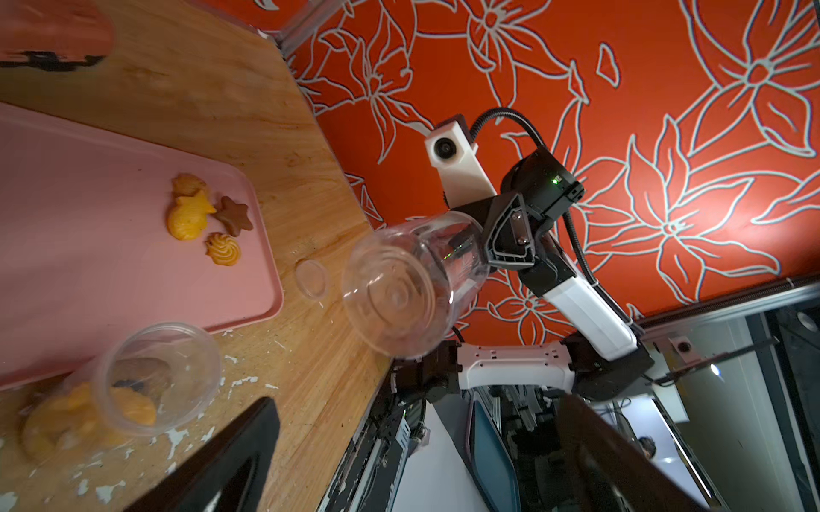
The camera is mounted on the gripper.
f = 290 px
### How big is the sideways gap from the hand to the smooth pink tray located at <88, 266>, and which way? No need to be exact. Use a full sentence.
The left/right gap between the gripper fingers and the smooth pink tray located at <88, 266> measures 29 centimetres left.

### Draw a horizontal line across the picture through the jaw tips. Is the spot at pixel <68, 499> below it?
Yes.

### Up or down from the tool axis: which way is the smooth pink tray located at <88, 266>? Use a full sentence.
In the gripper's frame, pointing straight at the smooth pink tray located at <88, 266> requires the gripper to move down.

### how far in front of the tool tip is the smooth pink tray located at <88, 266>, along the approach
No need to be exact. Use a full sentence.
The approach-axis offset between the TCP and the smooth pink tray located at <88, 266> is 16 centimetres.

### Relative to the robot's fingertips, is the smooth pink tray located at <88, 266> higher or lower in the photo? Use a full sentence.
The smooth pink tray located at <88, 266> is higher in the photo.

